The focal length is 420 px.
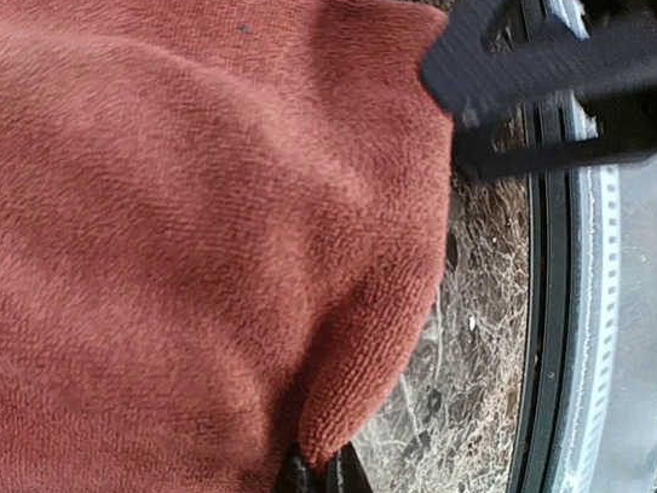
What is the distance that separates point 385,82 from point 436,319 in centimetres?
8.0

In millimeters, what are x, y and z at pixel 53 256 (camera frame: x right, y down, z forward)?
(-55, 2, 71)

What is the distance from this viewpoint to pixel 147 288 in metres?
0.08

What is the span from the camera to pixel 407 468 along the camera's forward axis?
0.441 feet

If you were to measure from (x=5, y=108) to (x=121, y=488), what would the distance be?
0.287 ft

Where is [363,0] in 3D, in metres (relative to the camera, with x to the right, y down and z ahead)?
(0.010, -0.069, 0.102)

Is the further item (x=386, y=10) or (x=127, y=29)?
(x=386, y=10)

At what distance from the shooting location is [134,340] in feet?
0.26

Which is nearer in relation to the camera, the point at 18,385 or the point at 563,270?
the point at 18,385

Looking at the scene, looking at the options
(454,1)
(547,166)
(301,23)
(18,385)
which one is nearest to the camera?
(18,385)

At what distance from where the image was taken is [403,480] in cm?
13.4

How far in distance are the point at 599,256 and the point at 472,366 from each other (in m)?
0.13

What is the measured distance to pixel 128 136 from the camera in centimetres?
7.6

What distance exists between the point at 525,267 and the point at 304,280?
120 millimetres

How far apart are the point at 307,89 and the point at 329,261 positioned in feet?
0.14

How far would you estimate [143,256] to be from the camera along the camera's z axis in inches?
3.14

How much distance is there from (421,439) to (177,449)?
0.296 ft

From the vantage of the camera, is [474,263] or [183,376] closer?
[183,376]

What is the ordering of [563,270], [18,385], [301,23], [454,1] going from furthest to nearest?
[563,270], [454,1], [301,23], [18,385]

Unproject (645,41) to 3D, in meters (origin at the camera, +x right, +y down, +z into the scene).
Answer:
(0.063, -0.040, 0.058)

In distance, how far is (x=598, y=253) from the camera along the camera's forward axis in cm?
21.1

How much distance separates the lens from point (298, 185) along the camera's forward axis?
9.0cm

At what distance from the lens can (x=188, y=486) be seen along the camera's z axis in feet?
0.28
